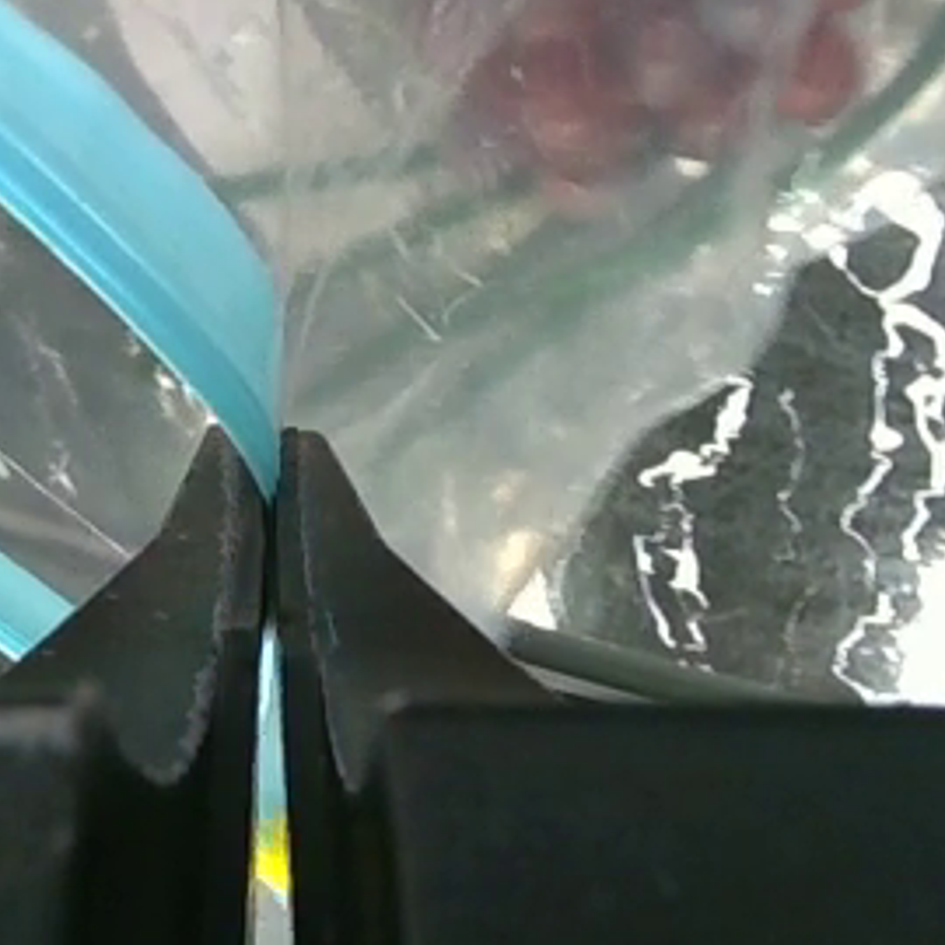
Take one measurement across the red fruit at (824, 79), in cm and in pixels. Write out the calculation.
Real size ≈ 2.2 cm
Opposite edges: (809, 122), (842, 30)
Size in pixels = sqrt((842 - 809)^2 + (122 - 30)^2) = 98 px
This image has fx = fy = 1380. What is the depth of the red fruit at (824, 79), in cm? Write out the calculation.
Distance = focal length * real size / size in pixels = 1380 * 2.2 / 98 = 31.0 cm
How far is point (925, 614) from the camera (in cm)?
38.4
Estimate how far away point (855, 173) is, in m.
0.333
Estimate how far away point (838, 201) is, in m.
0.339
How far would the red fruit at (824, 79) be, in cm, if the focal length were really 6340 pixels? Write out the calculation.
Distance = focal length * real size / size in pixels = 6340 * 2.2 / 98 = 142.3 cm
